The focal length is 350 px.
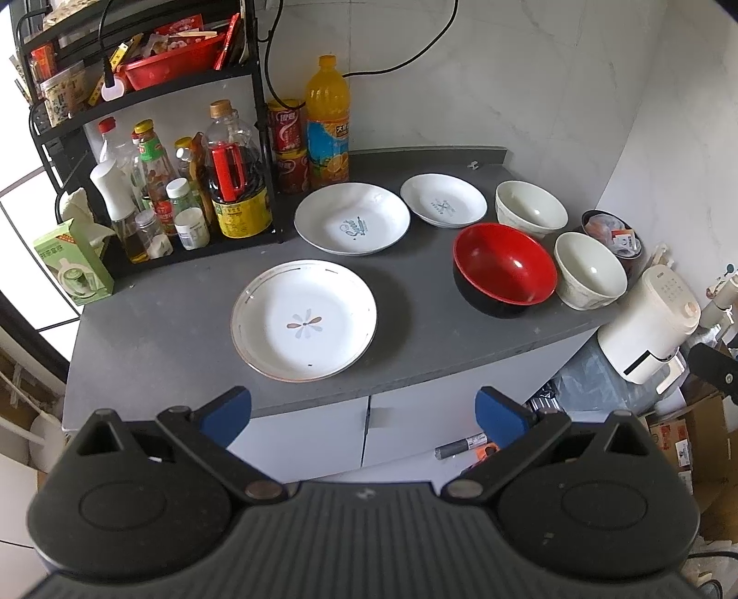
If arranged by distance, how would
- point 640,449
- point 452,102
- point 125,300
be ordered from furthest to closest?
point 452,102
point 125,300
point 640,449

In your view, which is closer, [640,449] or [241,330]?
[640,449]

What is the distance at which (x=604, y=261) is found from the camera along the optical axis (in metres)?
0.522

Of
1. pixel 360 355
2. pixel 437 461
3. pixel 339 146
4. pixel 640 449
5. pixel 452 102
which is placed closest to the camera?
pixel 640 449

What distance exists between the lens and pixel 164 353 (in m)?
0.452

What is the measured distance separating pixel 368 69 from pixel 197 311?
0.554 metres

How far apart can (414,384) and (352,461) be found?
506 mm

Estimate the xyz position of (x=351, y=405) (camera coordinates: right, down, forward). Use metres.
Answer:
(-0.021, 0.148, 0.500)

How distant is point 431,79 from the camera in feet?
1.995

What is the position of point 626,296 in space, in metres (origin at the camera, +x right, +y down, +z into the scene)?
(0.655, -0.027, 0.683)

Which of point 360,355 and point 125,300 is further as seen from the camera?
point 125,300

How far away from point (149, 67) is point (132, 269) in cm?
36.8

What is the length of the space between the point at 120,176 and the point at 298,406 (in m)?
0.475

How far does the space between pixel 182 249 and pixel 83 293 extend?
0.218 metres

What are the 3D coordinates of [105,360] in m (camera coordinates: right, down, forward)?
(-0.419, 0.087, 0.435)

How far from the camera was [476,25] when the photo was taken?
51.0 cm

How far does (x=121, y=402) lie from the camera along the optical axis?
0.398 m

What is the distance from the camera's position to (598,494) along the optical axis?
0.050 metres

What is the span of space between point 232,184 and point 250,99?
0.214 meters

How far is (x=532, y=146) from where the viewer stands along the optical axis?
2.628 ft

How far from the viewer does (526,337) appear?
49.4 centimetres

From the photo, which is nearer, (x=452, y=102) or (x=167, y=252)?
(x=167, y=252)

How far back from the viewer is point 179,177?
49.9 cm
